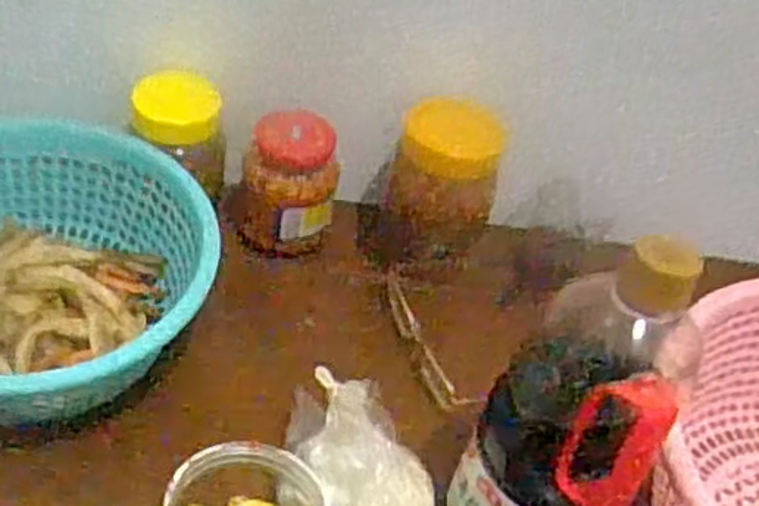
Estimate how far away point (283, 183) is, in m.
0.73
